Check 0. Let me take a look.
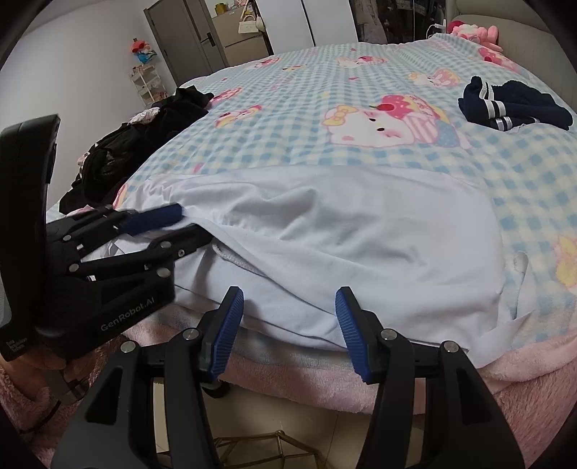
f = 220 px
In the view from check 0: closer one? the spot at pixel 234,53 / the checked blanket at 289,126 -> checked blanket at 289,126
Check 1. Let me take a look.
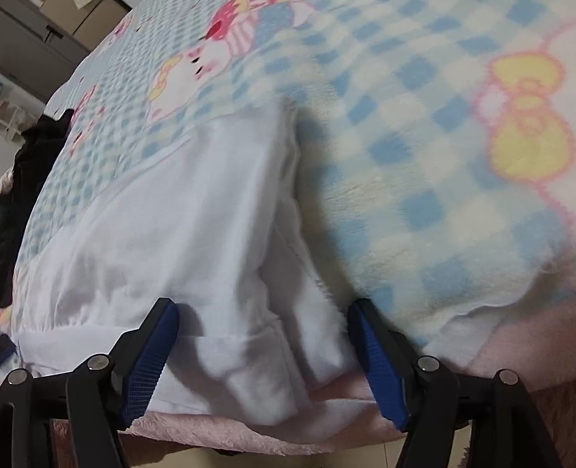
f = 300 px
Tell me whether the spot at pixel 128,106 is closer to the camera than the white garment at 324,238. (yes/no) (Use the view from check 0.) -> no
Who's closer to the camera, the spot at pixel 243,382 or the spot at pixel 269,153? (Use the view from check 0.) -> spot at pixel 243,382
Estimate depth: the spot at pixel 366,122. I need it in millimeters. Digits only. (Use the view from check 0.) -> 274
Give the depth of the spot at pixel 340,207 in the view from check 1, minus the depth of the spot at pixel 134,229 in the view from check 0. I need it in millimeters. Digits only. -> -31
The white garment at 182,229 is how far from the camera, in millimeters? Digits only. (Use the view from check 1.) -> 115
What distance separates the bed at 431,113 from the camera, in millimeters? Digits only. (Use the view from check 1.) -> 96
